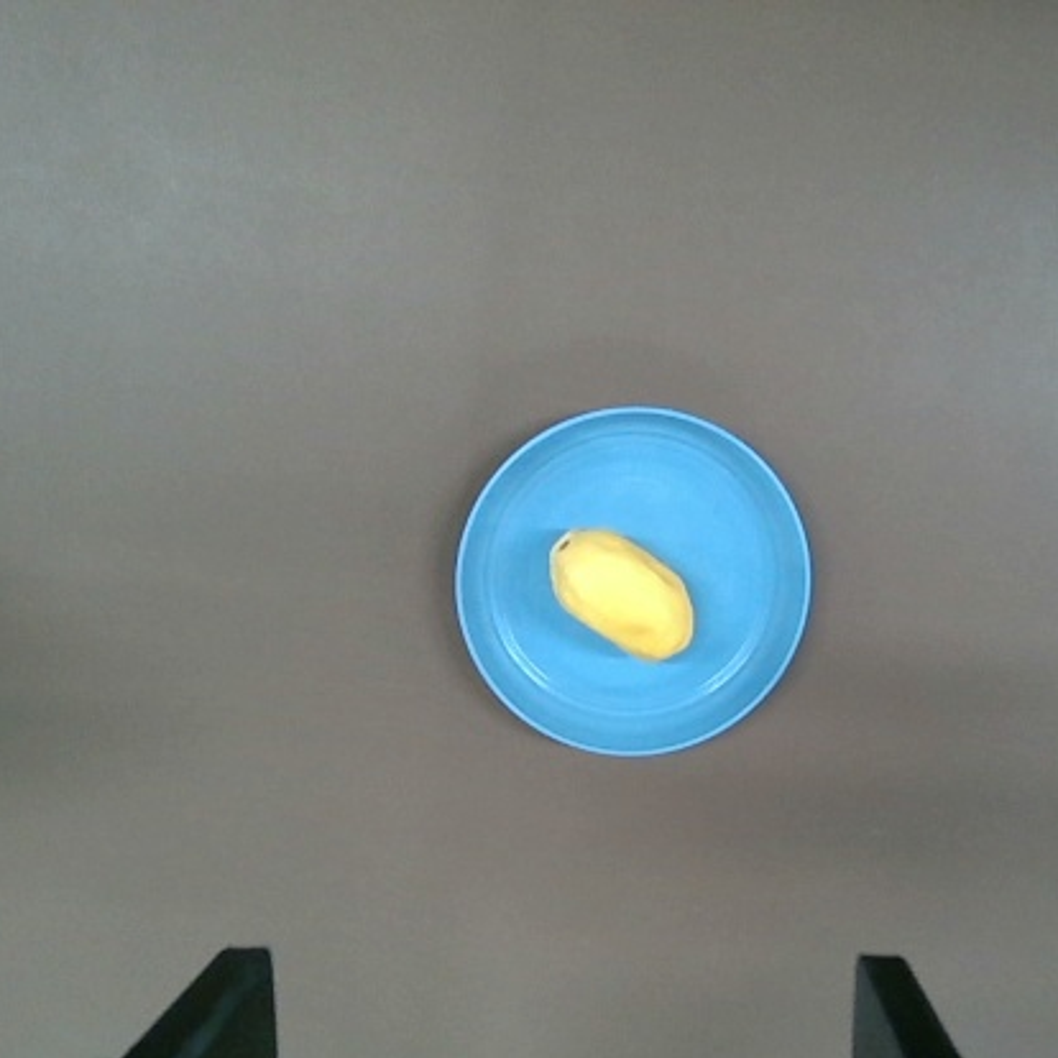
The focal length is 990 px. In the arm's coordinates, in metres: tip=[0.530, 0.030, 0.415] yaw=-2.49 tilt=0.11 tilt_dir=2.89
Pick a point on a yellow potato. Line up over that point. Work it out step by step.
Yellow potato: pixel (612, 581)
Spot straight below the gripper: (563, 593)
Gap right in the image ~ 0.025 m
Gap up in the image ~ 0.007 m
Image right, in the arm's axes = (cos(yaw), sin(yaw)) = (cos(-2.49), sin(-2.49)) = (-0.795, -0.606)
Image up, in the arm's axes = (-sin(yaw), cos(yaw)) = (0.606, -0.795)
Move = gap right * image right + gap up * image up = 0.025 * (-0.795, -0.606) + 0.007 * (0.606, -0.795) = (-0.016, -0.021) m
New position = tip + move = (0.530, 0.030) + (-0.016, -0.021) = (0.514, 0.009) m
Distance to move = sqrt((-0.016)**2 + (-0.021)**2) = 0.026 m
Lined up already (within 0.02 m)? 0.026 >= 0.02, so no
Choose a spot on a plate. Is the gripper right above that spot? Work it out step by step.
Plate: pixel (650, 474)
Spot straight below the gripper: (563, 593)
Gap right in the image ~ 0.050 m
Gap up in the image ~ 0.059 m
Image right, in the arm's axes = (cos(yaw), sin(yaw)) = (cos(-2.49), sin(-2.49)) = (-0.795, -0.606)
Image up, in the arm's axes = (-sin(yaw), cos(yaw)) = (0.606, -0.795)
Move = gap right * image right + gap up * image up = 0.050 * (-0.795, -0.606) + 0.059 * (0.606, -0.795) = (-0.004, -0.077) m
New position = tip + move = (0.530, 0.030) + (-0.004, -0.077) = (0.526, -0.047) m
Distance to move = sqrt((-0.004)**2 + (-0.077)**2) = 0.077 m
Lined up (within 0.02 m)? 0.077 >= 0.02, so no
